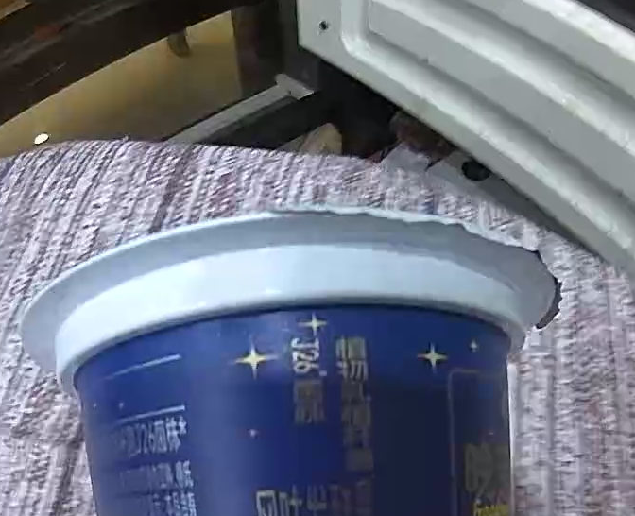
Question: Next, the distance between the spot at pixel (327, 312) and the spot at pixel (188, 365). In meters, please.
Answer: About 0.018 m

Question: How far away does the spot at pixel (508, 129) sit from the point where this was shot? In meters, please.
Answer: About 0.371 m

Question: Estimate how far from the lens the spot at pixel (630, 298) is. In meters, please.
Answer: About 0.161 m

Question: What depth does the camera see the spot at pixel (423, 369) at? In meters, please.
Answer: About 0.071 m

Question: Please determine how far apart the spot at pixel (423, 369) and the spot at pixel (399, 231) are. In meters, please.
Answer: About 0.018 m

